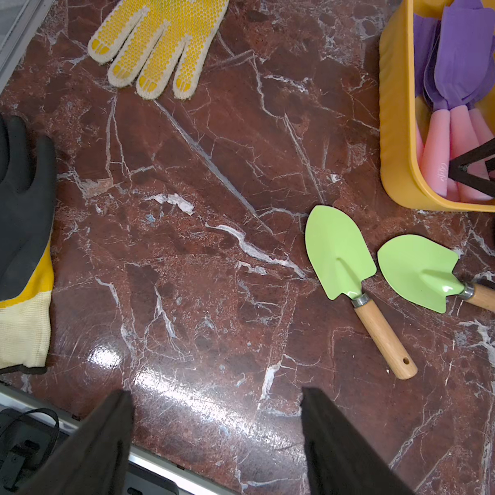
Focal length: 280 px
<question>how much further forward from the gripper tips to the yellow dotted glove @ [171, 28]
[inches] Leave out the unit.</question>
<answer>12.7</answer>
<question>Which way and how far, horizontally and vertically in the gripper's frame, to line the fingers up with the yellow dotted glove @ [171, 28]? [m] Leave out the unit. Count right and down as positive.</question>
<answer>(-0.049, -0.153)</answer>
